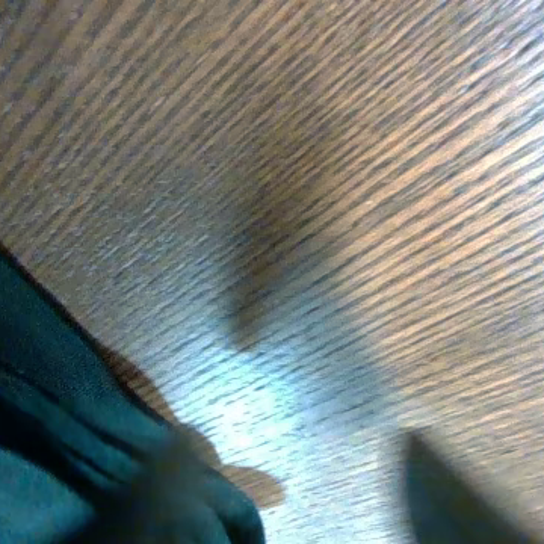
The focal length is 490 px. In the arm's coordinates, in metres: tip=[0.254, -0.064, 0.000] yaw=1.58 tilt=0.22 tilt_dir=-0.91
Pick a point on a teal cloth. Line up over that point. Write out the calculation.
Teal cloth: pixel (14, 410)
Where the gripper would land: (305, 405)
Offset right in the picture: about -0.068 m
Offset up in the picture: about -0.008 m
Picture right, in the arm's axes = (cos(yaw), sin(yaw)) = (cos(1.58), sin(1.58)) = (-0.009, 1.000)
Picture up, in the arm's axes = (-sin(yaw), cos(yaw)) = (-1.000, -0.009)
Move = offset right * picture right + offset up * picture up = -0.068 * (-0.009, 1.000) + (-0.008) * (-1.000, -0.009) = (0.009, -0.068) m
New position = tip + move = (0.254, -0.064) + (0.009, -0.068) = (0.263, -0.132) m
Distance to move = sqrt(0.009^2 + (-0.068)^2) = 0.069 m
Already lined up (within 0.02 m)? 0.069 >= 0.02, so no
